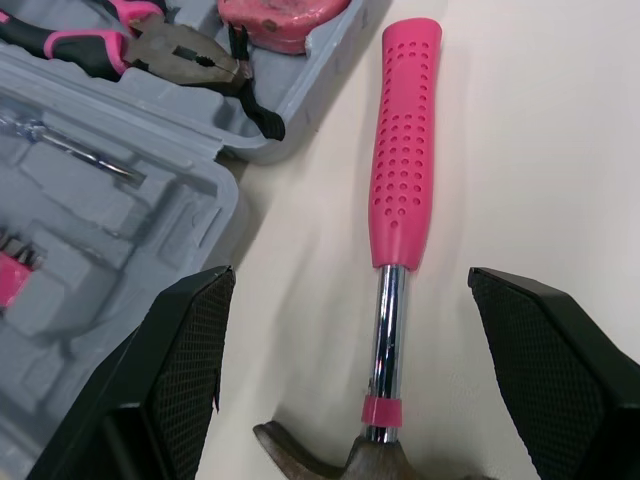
true distance the spot at pixel (155, 235) to the steel shaft at pixel (385, 331) (meters): 0.092
the steel shaft at pixel (385, 331) depth (meters): 0.123
distance from the spot at pixel (168, 110) to the spot at pixel (181, 209) (meters): 0.040
the spot at pixel (13, 121) observed depth (meters): 0.176
far object the spot at pixel (168, 110) vs the spot at pixel (445, 274): spot at pixel (168, 110)
the spot at pixel (50, 394) camera range (meters): 0.140
